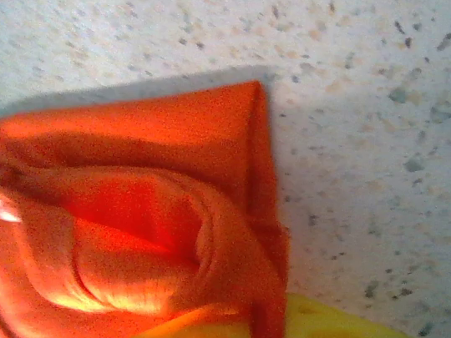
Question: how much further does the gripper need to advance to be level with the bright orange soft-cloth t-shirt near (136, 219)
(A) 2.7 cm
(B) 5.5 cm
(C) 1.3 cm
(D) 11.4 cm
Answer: (A) 2.7 cm

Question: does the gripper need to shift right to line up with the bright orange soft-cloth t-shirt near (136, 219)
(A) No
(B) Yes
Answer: (A) No

